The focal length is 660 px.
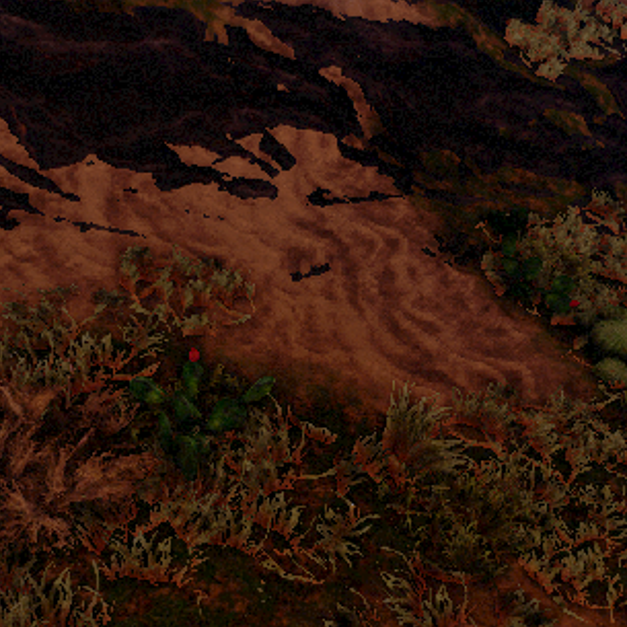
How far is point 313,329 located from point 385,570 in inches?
66.2

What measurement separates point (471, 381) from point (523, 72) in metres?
4.43

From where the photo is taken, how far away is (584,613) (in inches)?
99.5

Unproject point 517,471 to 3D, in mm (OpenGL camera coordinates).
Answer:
(972, -766, -3099)

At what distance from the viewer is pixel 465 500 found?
2.91m

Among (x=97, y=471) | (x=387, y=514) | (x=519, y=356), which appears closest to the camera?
(x=97, y=471)

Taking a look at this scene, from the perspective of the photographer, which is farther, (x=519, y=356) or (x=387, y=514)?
(x=519, y=356)

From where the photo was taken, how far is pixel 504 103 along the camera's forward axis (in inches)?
259

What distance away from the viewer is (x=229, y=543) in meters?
2.60

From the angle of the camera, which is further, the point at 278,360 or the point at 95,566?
the point at 278,360

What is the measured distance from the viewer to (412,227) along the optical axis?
5.11 metres

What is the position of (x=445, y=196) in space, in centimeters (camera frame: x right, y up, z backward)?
(110, 96, -560)

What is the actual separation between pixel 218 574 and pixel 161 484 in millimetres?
499

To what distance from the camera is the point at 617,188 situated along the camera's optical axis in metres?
6.48

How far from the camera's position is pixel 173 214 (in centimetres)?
447

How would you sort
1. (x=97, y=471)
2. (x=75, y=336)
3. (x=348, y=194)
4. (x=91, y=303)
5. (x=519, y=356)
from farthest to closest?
(x=348, y=194) → (x=519, y=356) → (x=91, y=303) → (x=75, y=336) → (x=97, y=471)

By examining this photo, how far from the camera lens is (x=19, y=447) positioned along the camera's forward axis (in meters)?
2.63

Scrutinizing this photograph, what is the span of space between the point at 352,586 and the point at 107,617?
91cm

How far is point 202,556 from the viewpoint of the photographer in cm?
251

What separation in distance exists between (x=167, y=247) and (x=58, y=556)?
7.14 ft

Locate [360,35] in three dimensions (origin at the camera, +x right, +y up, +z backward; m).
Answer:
(0.43, 2.51, -6.19)

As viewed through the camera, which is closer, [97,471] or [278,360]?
[97,471]

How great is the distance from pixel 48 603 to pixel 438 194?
4387 millimetres
